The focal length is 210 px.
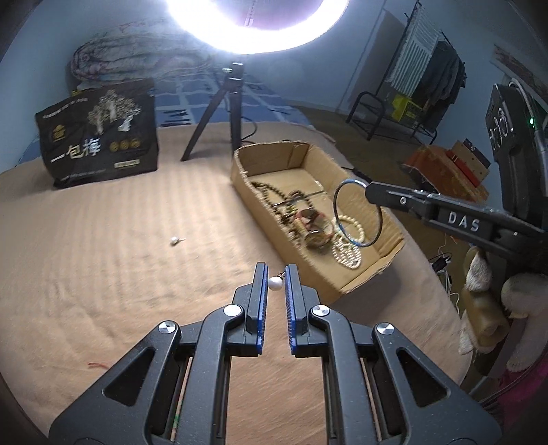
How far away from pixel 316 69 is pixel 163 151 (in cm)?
176.4

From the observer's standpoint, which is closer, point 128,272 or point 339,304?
point 128,272

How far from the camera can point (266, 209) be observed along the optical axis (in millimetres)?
254

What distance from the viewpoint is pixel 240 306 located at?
78 mm

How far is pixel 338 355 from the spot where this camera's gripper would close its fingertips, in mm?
82

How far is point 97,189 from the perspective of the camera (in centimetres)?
26.6

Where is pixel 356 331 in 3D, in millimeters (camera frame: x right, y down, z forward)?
(31, 43, 66)

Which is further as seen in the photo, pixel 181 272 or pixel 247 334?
pixel 181 272

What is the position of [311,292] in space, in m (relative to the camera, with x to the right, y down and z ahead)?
(0.017, 0.035, 0.091)

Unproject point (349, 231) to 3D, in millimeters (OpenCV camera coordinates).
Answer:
(126, 27, 339)

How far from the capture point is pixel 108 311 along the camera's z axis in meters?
0.167

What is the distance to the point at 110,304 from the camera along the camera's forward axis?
17.3cm

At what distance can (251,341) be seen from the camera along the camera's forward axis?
64mm

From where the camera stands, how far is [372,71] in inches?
65.67

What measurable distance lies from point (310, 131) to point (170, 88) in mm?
578

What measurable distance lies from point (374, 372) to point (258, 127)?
0.553 metres

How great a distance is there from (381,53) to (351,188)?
2.226m

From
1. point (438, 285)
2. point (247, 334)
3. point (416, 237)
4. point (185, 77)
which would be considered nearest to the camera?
point (247, 334)

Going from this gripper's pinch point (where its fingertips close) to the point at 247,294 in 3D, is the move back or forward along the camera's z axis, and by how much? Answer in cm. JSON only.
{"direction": "back", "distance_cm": 3.9}

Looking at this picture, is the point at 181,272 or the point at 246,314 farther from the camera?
the point at 181,272

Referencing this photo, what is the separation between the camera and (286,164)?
0.405 metres

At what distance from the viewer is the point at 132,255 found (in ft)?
0.728

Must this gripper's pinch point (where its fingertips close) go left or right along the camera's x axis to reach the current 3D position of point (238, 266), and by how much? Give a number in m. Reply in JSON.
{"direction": "left", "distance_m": 0.045}

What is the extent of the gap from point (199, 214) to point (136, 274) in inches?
4.93

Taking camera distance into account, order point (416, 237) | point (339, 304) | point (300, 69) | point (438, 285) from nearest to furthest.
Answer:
point (339, 304) < point (438, 285) < point (416, 237) < point (300, 69)

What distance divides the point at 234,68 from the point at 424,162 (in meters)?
1.604

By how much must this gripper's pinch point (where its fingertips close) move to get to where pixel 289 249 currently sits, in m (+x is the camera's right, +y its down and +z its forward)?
(0.018, 0.003, 0.112)
